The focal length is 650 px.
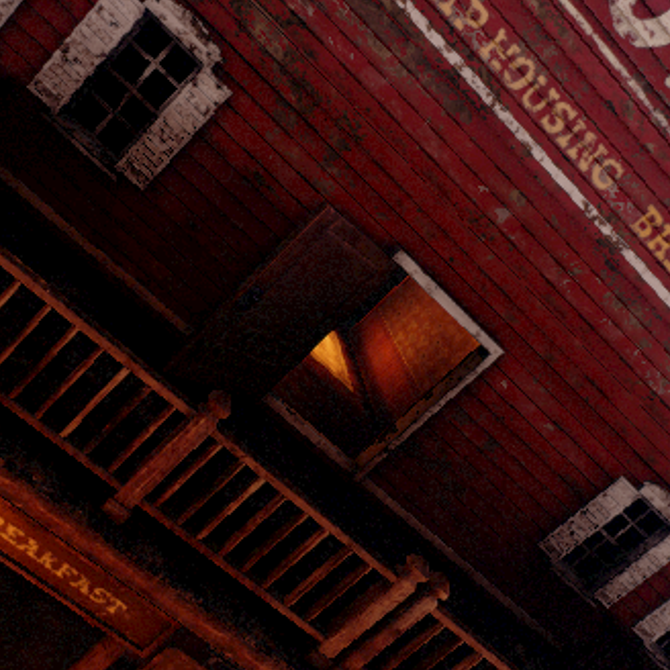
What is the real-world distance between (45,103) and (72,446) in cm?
375

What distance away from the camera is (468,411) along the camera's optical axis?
26.3 ft

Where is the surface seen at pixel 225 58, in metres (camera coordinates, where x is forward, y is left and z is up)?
(6.17, 1.09, 2.75)

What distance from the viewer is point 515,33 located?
643cm

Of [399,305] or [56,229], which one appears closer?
[56,229]

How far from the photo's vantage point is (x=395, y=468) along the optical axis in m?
8.23

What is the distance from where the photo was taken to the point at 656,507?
8.78 metres

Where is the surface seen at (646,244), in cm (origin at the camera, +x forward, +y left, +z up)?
(745, -340, 104)

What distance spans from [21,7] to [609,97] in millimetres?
5938

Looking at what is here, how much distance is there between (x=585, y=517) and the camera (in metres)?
8.72

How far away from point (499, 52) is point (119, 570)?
5.76m

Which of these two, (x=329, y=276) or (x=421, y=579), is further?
(x=329, y=276)

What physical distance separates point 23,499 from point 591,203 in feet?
20.2

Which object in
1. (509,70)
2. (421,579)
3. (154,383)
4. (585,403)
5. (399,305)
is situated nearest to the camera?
(154,383)

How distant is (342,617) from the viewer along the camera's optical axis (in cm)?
496

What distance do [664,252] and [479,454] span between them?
314 cm

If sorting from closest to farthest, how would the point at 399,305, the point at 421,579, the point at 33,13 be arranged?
the point at 421,579, the point at 33,13, the point at 399,305

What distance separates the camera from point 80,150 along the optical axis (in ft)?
20.3

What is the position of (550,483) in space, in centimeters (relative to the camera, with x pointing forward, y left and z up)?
(853, -262, -178)

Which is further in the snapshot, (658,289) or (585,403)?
(585,403)

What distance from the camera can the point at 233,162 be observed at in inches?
258

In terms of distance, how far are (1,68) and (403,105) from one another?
4.02m

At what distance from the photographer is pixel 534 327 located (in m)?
7.70
